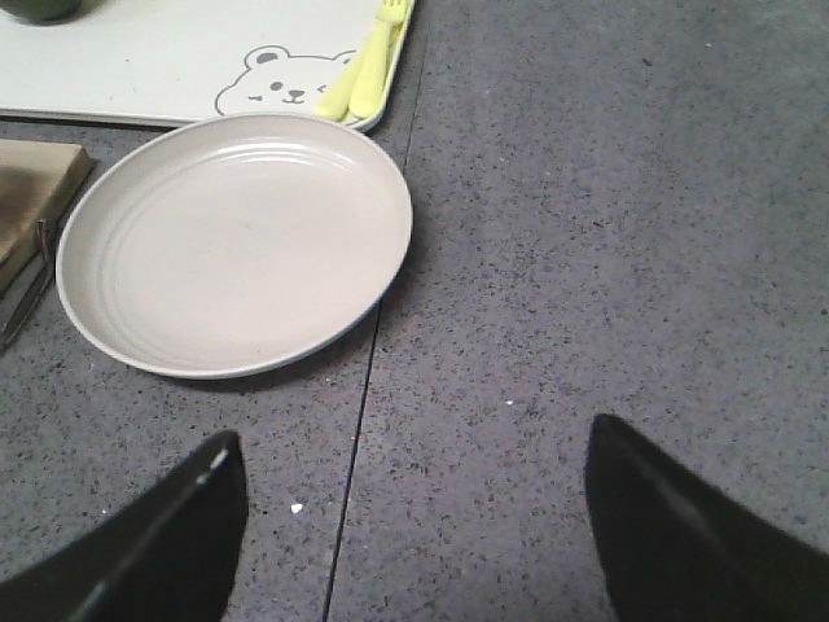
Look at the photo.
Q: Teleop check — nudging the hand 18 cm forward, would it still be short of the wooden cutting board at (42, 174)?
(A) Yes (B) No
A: (A)
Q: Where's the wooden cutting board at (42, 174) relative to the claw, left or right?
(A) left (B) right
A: (A)
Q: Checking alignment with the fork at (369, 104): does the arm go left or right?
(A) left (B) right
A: (A)
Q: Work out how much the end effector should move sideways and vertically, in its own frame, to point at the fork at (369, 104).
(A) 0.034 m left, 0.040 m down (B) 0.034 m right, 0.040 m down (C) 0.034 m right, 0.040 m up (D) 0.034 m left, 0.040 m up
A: (D)
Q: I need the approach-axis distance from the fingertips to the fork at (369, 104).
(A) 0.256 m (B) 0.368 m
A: (B)
